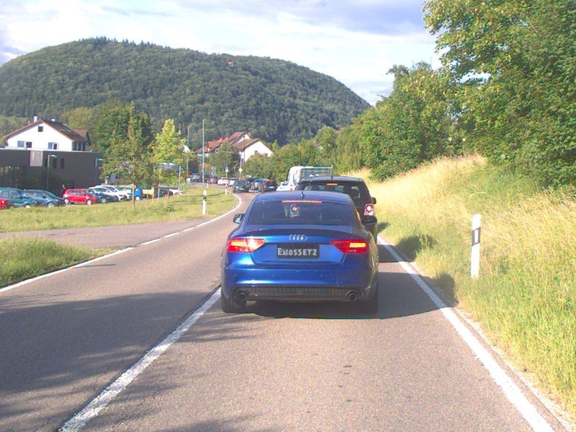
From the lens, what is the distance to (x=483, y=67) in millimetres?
30384

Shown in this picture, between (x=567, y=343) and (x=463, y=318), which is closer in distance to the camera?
(x=567, y=343)

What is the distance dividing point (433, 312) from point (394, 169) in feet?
166

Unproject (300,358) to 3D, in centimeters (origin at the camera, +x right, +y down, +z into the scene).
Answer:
(11, 118, 747)

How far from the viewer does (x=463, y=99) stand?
26.2 metres

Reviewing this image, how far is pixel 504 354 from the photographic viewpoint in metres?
7.64

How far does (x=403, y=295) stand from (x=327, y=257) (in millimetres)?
2760

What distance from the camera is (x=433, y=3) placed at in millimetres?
25777

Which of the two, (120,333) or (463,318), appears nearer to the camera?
(120,333)

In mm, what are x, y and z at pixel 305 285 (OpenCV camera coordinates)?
(193, 696, 9034)

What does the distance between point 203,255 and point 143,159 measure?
45440mm

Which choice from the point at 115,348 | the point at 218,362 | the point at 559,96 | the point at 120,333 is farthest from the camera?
the point at 559,96

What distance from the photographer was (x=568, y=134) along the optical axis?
2043 cm

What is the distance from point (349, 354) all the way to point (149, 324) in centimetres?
266

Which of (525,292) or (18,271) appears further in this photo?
(18,271)

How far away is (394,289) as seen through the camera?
12262mm

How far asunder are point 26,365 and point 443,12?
2162 centimetres

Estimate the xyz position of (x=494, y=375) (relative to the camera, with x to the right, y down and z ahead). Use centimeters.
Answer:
(167, 123, 682)

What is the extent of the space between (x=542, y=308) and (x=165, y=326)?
4.00 m

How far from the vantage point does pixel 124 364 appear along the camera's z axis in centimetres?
732

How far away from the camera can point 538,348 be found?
714 centimetres

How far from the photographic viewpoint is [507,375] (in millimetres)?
6730

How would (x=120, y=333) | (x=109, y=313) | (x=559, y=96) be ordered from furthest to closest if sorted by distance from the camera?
1. (x=559, y=96)
2. (x=109, y=313)
3. (x=120, y=333)
